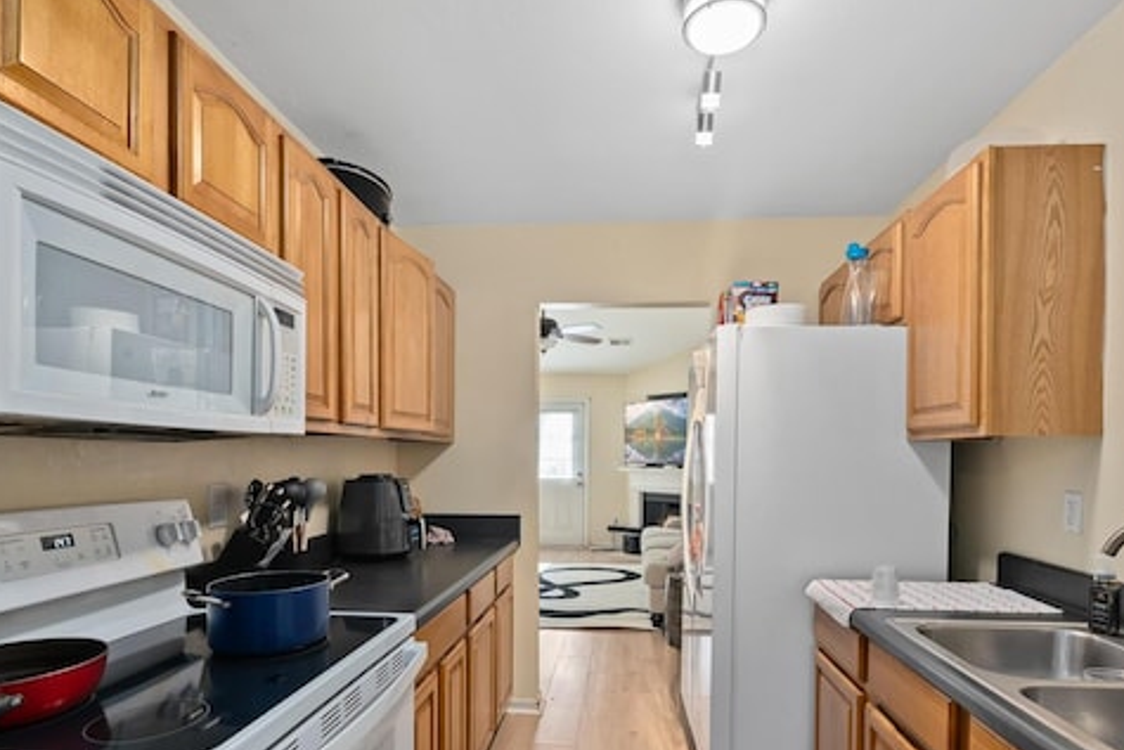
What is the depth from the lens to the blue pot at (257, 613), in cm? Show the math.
Edge pixels: (186, 594), (341, 582)
Real span parallel to the image plane ≈ 29.9 cm
Apparent span = √((341 - 186)² + (594 - 582)²) = 155 px
Focal length ≈ 610 px
Depth = focal length × real span / apparent span = 610 × 29.9 / 155 = 117.7 cm
